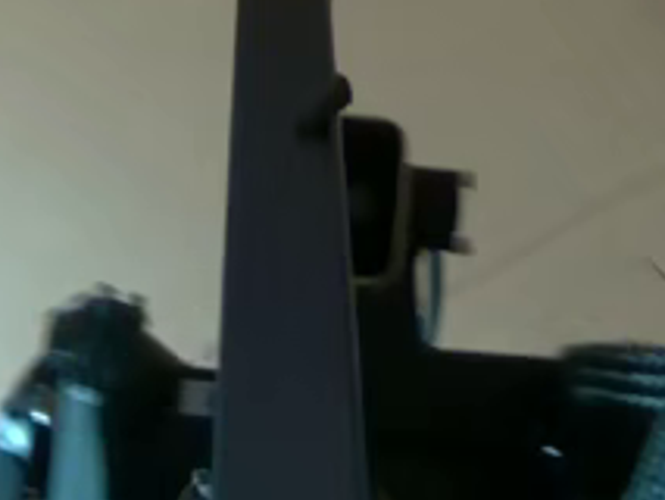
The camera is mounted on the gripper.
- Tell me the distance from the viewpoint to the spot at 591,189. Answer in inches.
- Close to 32 inches.
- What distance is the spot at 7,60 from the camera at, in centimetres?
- It's 82 centimetres away.
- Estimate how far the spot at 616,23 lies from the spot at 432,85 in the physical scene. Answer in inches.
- It comes to 6 inches.
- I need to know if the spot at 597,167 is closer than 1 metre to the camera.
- yes
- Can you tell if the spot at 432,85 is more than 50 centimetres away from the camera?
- yes
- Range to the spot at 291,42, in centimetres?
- Depth: 10 centimetres.
